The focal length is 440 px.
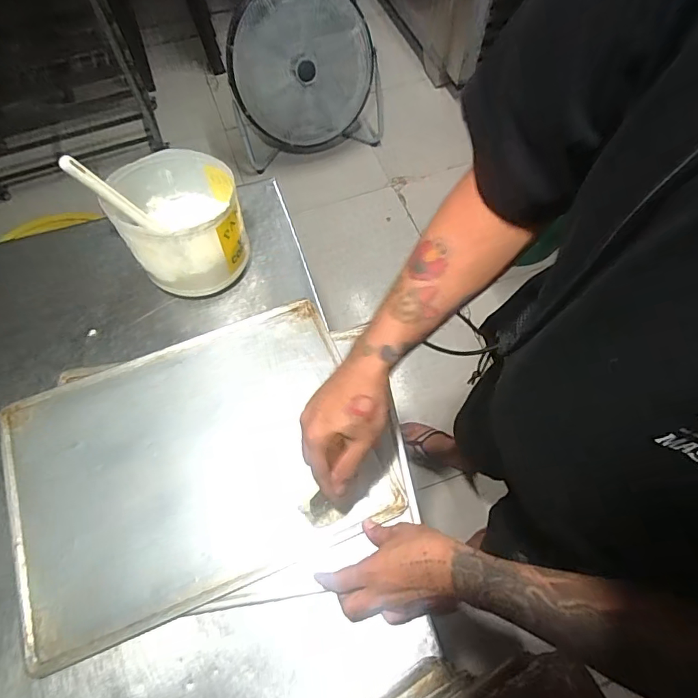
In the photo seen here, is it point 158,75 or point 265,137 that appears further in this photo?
point 158,75

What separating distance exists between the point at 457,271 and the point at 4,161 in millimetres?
2132

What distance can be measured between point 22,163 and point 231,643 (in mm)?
2091

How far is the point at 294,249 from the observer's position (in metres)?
0.719

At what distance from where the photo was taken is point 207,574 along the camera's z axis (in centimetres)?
50.0

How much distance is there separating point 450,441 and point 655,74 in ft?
3.922

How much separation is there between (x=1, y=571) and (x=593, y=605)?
0.630 meters

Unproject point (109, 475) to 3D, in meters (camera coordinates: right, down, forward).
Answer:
(-0.307, 0.162, 0.548)

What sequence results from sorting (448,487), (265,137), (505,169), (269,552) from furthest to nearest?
(265,137) > (448,487) > (269,552) > (505,169)

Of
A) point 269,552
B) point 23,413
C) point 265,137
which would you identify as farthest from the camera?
point 265,137

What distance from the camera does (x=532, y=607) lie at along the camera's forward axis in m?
0.357

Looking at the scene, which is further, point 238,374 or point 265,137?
point 265,137

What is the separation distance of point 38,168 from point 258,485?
1.966m

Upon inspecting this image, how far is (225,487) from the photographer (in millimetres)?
558

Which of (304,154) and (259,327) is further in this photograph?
(304,154)

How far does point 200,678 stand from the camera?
1.526ft

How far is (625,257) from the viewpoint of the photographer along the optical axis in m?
0.258

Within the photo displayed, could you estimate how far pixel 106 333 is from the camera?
0.645m

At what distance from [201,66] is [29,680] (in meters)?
2.454

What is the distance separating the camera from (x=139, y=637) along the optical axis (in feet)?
1.577

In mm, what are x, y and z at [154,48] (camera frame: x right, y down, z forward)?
(-929, -1433, 2127)

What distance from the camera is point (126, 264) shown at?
0.699m

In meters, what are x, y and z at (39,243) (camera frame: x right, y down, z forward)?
(-0.504, -0.171, 0.708)
